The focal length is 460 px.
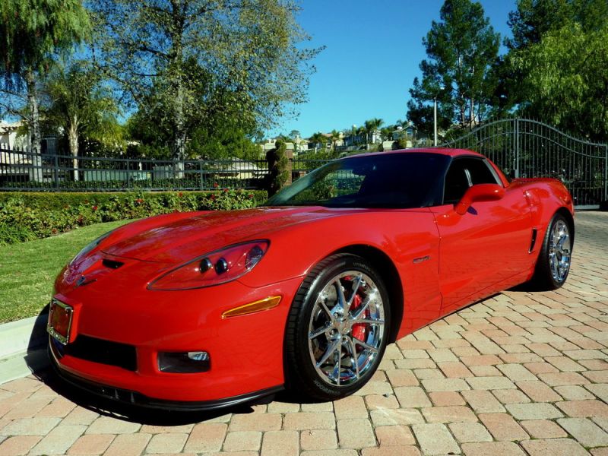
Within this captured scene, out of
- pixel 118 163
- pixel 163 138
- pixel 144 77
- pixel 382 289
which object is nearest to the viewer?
pixel 382 289

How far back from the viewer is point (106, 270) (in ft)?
8.00

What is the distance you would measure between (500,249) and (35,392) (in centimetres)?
333

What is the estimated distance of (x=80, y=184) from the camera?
13.2m

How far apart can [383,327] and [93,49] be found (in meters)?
19.3

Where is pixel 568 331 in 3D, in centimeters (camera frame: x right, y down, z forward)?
(200, 78, 351)

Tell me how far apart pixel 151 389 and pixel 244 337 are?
47 cm

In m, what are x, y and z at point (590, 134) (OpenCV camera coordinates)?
(12.52, -4.11, 20.33)

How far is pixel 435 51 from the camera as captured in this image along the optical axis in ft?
137

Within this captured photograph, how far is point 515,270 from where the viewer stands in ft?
12.8

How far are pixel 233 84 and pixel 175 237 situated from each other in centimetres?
1748

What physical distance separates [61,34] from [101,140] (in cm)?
3309

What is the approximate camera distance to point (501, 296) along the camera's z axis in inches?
178

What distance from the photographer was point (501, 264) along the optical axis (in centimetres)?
363

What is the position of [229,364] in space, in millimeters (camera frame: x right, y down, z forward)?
(-333, 607, 2068)

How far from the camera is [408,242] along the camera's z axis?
2.80 metres

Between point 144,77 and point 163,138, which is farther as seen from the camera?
point 163,138

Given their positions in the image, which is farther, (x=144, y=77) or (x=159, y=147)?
(x=159, y=147)

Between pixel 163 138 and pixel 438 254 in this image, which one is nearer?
pixel 438 254

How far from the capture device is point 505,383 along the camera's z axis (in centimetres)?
267

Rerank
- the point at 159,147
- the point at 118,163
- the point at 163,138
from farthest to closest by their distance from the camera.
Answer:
1. the point at 159,147
2. the point at 163,138
3. the point at 118,163

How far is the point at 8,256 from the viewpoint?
6.15 m

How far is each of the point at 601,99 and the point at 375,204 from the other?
22064 millimetres
